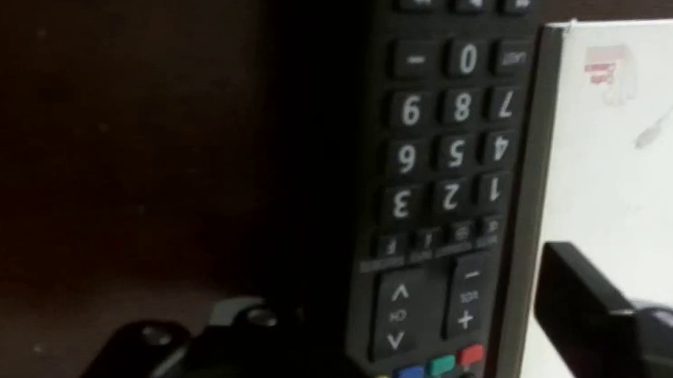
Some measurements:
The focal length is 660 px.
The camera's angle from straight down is 38 degrees.
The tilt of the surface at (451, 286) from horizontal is 4 degrees.
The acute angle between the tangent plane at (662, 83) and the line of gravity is 88 degrees.
